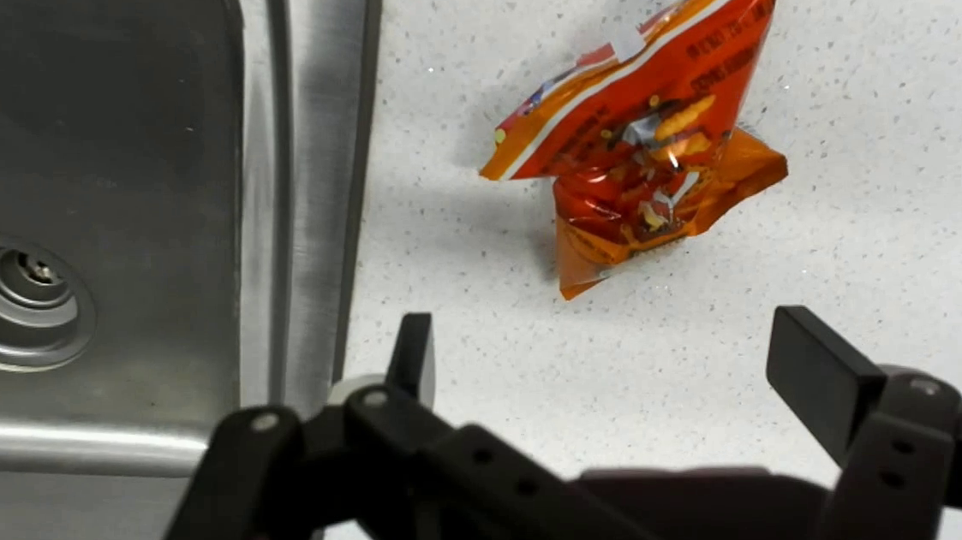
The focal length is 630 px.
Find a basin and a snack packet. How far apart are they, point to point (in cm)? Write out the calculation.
Basin: at (152, 88), depth ≈ 36.0 cm
Snack packet: at (624, 129), depth ≈ 20.6 cm
Gap in the image plane ≈ 24.4 cm
Depth gap = 36.0 - 20.6 = 15.4 cm
Straight-line distance = √(gap in the image plane² + depth gap²) = √(24.4² + 15.4²) = 28.9 cm
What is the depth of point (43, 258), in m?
0.416
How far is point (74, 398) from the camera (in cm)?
47.5
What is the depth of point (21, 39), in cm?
34.0
